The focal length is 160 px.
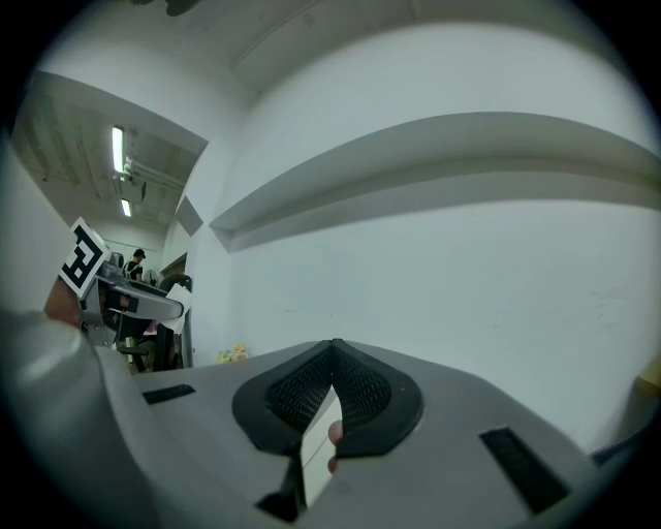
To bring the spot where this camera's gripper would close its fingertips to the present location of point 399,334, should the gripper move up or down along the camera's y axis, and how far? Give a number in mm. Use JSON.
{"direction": "down", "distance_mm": 126}

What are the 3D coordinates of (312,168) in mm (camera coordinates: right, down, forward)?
(-63, -293, 438)

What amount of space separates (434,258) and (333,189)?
41.2cm

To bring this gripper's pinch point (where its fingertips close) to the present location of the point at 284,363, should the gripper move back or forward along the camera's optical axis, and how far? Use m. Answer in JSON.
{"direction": "back", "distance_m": 0.030}

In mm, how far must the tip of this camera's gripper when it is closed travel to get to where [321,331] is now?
397

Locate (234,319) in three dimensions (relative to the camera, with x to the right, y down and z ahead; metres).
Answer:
(-0.524, 0.300, 0.729)

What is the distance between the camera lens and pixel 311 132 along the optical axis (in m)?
0.42

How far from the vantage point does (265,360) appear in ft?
0.26

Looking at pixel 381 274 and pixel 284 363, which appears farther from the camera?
pixel 381 274

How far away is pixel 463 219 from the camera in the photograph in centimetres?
32.4

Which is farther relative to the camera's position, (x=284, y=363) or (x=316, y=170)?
(x=316, y=170)

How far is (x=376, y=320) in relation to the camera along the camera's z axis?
394mm

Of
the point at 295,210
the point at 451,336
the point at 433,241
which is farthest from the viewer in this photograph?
the point at 295,210

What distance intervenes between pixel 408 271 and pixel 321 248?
28.3 cm

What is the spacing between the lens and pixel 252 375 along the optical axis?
0.06 m

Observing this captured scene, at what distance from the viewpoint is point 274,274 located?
622mm

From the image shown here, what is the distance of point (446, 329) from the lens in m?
0.31

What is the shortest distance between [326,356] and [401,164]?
20.56 inches

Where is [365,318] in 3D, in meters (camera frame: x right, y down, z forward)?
(0.088, 0.151, 0.411)

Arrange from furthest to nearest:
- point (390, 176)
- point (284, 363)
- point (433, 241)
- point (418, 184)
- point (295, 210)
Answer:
point (295, 210) > point (390, 176) > point (418, 184) > point (433, 241) > point (284, 363)

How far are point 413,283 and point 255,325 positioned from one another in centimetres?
65.2

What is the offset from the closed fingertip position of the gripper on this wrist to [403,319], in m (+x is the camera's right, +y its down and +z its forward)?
(0.184, 0.088, 0.255)

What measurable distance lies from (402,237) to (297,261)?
1.196ft

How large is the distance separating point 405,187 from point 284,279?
524 mm

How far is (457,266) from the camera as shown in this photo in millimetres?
319

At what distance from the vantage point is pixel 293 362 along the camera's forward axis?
79 mm

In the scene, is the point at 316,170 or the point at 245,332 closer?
the point at 316,170
